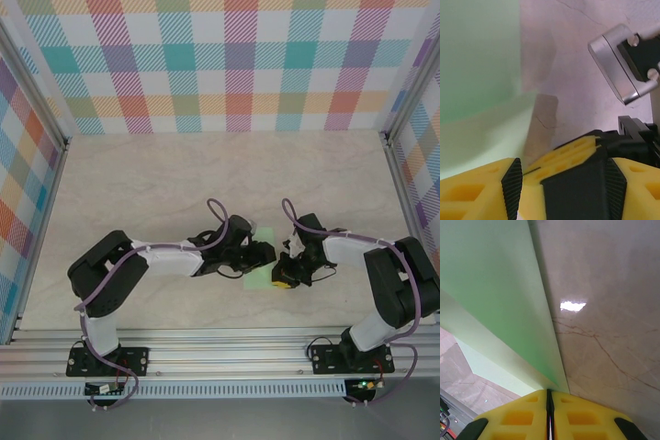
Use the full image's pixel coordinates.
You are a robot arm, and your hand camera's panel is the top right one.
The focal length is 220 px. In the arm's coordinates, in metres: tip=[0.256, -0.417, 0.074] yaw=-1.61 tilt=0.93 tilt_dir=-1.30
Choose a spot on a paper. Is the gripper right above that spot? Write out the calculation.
Paper: at (447, 34)
Spot straight below the gripper: (488, 135)
Offset right in the picture ≈ -0.017 m
Offset up in the picture ≈ 0.056 m
Picture right, in the arm's axes = (cos(yaw), sin(yaw)) = (cos(-1.61), sin(-1.61)) = (-0.039, -0.999)
Picture up, in the arm's axes = (-sin(yaw), cos(yaw)) = (0.999, -0.039)
Move = offset right * picture right + offset up * picture up = -0.017 * (-0.039, -0.999) + 0.056 * (0.999, -0.039) = (0.057, 0.015) m
Target = tip + move = (0.256, -0.417) + (0.057, 0.015) = (0.313, -0.402) m
Distance to move = sqrt(0.057^2 + 0.015^2) = 0.059 m
Lined up (within 0.02 m)? 0.059 >= 0.02, so no
